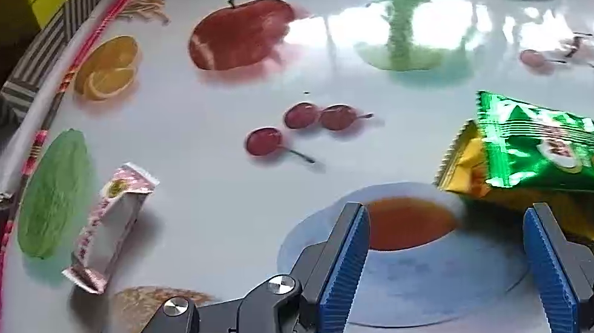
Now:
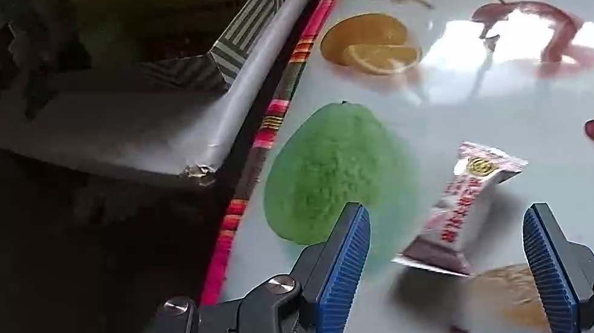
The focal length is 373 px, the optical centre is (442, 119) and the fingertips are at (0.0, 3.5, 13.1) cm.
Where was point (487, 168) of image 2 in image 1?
[119, 189]
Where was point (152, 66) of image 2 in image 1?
out of view
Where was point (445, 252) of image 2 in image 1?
[82, 268]
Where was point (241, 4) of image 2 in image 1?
[28, 43]
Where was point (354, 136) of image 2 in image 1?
[68, 161]
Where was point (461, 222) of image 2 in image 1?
[89, 241]
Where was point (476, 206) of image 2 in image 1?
[106, 227]
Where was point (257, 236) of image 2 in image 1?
[14, 250]
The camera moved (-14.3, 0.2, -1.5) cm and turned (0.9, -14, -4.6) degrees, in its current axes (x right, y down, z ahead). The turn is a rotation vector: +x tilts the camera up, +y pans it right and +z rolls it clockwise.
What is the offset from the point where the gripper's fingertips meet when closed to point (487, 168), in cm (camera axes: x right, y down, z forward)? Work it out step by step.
In image 1: (119, 189)
Lens distortion: too large to triangulate
Depth by eye ~ 17.3 cm
Right of the camera = (x - centre x) * depth / focal length = (487 - 442) * 17.3 / 373 = 2.1 cm
Down from the camera = (y - centre y) * depth / focal length = (168 - 119) * 17.3 / 373 = 2.3 cm
From the fingertips = (right, down, depth) - fingertips = (2.1, 2.3, 17.3) - (0.0, 3.5, 13.1) = (2.1, -1.2, 4.2) cm
If I closed now, would that point be between the fingertips? no
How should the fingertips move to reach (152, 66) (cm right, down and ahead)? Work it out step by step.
In image 1: out of view, so can't triangulate
Depth by eye ~ 23.2 cm
Right of the camera ~ -23.6 cm
Down from the camera ~ -4.3 cm
From the fingertips = (right, down, depth) - fingertips = (-23.6, -4.3, 23.2) - (0.0, 3.5, 13.1) = (-23.6, -7.8, 10.1) cm
If I closed now, would that point be between the fingertips? no
